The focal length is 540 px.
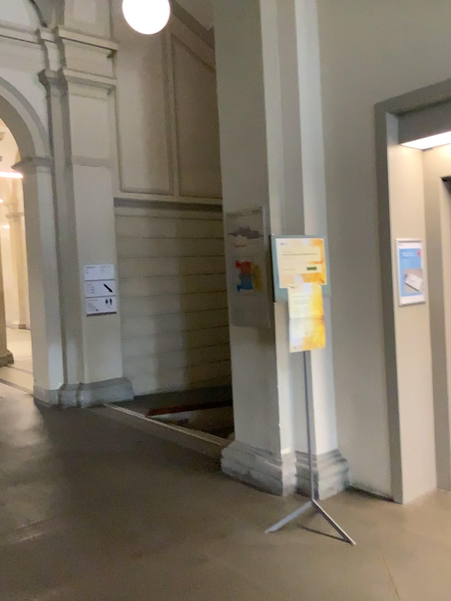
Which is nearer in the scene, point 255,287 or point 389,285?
point 389,285

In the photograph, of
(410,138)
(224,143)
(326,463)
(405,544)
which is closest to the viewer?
(405,544)

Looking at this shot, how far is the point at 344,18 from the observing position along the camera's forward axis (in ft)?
12.4

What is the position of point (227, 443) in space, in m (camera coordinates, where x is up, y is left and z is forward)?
(-1.30, -0.02, 4.97)

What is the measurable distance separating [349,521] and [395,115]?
2.66 metres

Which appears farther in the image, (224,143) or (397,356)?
(224,143)

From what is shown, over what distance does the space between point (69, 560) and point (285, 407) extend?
170 cm

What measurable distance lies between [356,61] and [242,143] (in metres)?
0.99

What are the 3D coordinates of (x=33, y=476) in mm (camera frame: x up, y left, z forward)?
(-1431, 1561, 4471)

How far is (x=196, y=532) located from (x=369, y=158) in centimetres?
271

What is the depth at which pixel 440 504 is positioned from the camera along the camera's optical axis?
368 centimetres

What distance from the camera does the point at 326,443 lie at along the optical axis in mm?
3944

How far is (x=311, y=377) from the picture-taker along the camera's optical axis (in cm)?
392

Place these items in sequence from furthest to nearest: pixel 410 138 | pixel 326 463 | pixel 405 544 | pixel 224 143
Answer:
pixel 224 143 > pixel 326 463 > pixel 410 138 > pixel 405 544

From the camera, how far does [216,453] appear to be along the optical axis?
487 centimetres

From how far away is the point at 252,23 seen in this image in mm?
3998

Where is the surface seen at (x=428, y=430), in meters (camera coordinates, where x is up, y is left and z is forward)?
(-0.92, -1.44, 3.87)

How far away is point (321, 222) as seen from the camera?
4.00m

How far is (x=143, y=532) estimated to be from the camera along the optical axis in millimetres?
3455

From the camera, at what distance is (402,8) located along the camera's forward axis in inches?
135

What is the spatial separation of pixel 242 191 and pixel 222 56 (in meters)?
1.05

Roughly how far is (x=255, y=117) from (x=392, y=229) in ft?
4.47

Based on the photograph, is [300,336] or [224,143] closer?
[300,336]
